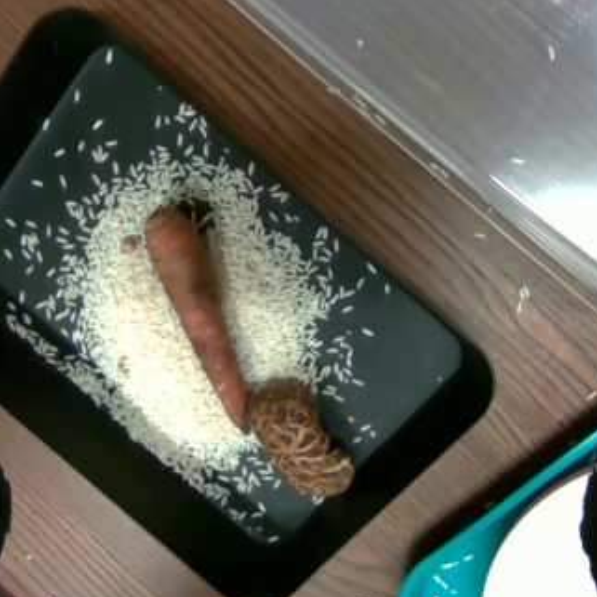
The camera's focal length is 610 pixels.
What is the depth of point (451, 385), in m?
0.313
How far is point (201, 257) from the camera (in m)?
0.301
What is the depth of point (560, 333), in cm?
30.2
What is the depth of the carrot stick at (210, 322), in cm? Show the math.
Physical span: about 10.7 cm
Edge pixels: (158, 211), (246, 399)
Apparent span = sqrt((246 - 158)^2 + (399 - 211)^2) = 208 px
Distance = focal length * physical span / apparent span = 610 * 10.7 / 208 = 31.4 cm
